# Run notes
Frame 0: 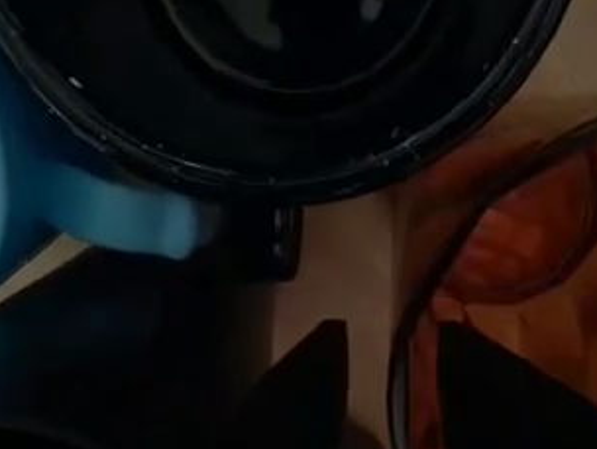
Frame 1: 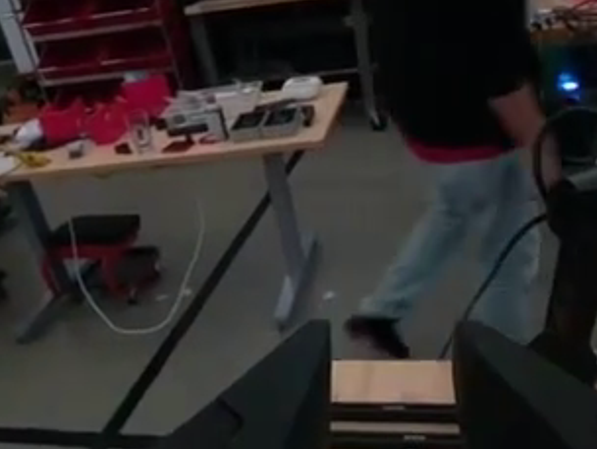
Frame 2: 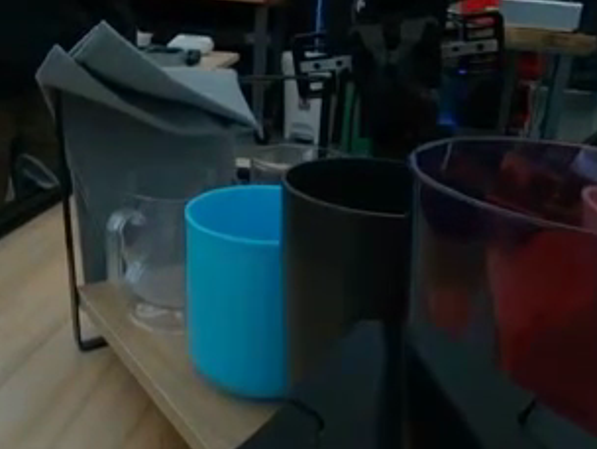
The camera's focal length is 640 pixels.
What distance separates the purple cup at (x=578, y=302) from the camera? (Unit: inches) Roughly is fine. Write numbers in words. five inches
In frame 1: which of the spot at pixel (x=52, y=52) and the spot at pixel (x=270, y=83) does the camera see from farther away the spot at pixel (x=52, y=52)
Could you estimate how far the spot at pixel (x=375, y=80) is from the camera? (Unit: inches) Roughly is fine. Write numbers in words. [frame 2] twenty inches
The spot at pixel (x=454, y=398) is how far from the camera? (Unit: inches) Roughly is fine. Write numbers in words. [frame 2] three inches
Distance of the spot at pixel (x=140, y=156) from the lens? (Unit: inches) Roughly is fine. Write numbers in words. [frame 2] sixteen inches
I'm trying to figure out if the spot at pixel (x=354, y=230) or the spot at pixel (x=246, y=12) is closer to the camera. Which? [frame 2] the spot at pixel (x=354, y=230)
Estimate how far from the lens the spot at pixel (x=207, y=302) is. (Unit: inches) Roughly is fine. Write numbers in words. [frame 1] one hundred twenty inches
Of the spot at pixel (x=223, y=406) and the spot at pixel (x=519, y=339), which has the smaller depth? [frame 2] the spot at pixel (x=519, y=339)
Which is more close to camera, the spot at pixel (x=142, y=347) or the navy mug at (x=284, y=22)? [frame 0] the spot at pixel (x=142, y=347)
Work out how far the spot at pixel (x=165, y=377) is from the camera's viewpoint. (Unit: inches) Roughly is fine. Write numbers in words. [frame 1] one hundred two inches
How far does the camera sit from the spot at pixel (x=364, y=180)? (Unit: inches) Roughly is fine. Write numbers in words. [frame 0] four inches
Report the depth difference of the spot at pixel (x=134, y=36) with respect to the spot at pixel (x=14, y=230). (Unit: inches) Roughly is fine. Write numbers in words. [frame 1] forty inches
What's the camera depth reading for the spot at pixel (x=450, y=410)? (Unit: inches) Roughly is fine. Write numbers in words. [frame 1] thirty-four inches
